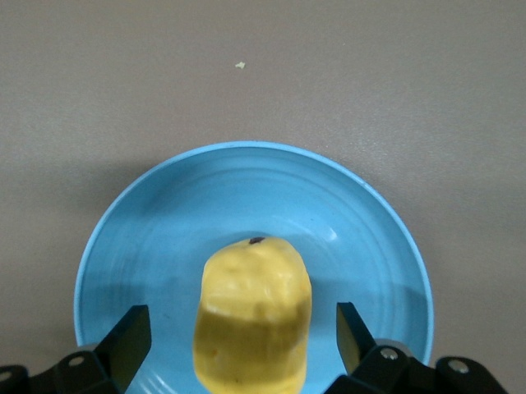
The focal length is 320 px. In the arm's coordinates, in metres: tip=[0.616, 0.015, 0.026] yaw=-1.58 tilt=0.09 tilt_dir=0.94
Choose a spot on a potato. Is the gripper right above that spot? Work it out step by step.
Potato: at (255, 324)
Going straight down, the gripper lands at: (244, 313)
Offset right in the image ≈ 0.008 m
Offset up in the image ≈ 0.004 m
Image right, in the arm's axes = (cos(yaw), sin(yaw)) = (cos(-1.58), sin(-1.58)) = (-0.009, -1.000)
Image up, in the arm's axes = (-sin(yaw), cos(yaw)) = (1.000, -0.009)
Move = offset right × image right + offset up × image up = 0.008 × (-0.009, -1.000) + 0.004 × (1.000, -0.009) = (0.004, -0.008) m
Target = tip + move = (0.616, 0.015) + (0.004, -0.008) = (0.620, 0.007) m
Length of the move = √(0.004² + (-0.008)²) = 0.009 m
Lined up (within 0.02 m)? 0.009 < 0.02, so yes
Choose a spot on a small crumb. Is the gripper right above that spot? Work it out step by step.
Small crumb: at (239, 66)
Going straight down, the gripper lands at: (244, 313)
Offset right in the image ≈ -0.004 m
Offset up in the image ≈ 0.135 m
Image right, in the arm's axes = (cos(yaw), sin(yaw)) = (cos(-1.58), sin(-1.58)) = (-0.009, -1.000)
Image up, in the arm's axes = (-sin(yaw), cos(yaw)) = (1.000, -0.009)
Move = offset right × image right + offset up × image up = -0.004 × (-0.009, -1.000) + 0.135 × (1.000, -0.009) = (0.135, 0.003) m
Target = tip + move = (0.616, 0.015) + (0.135, 0.003) = (0.751, 0.018) m
Length of the move = √(0.135² + 0.003²) = 0.135 m
Lined up (within 0.02 m)? 0.135 ≥ 0.02, so no
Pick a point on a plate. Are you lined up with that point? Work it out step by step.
Plate: at (246, 190)
Going straight down, the gripper lands at: (244, 313)
Offset right in the image ≈ -0.001 m
Offset up in the image ≈ 0.063 m
Image right, in the arm's axes = (cos(yaw), sin(yaw)) = (cos(-1.58), sin(-1.58)) = (-0.009, -1.000)
Image up, in the arm's axes = (-sin(yaw), cos(yaw)) = (1.000, -0.009)
Move = offset right × image right + offset up × image up = -0.001 × (-0.009, -1.000) + 0.063 × (1.000, -0.009) = (0.063, 0.000) m
Target = tip + move = (0.616, 0.015) + (0.063, 0.000) = (0.679, 0.015) m
Length of the move = √(0.063² + 0.000²) = 0.063 m
Lined up (within 0.02 m)? 0.063 ≥ 0.02, so no
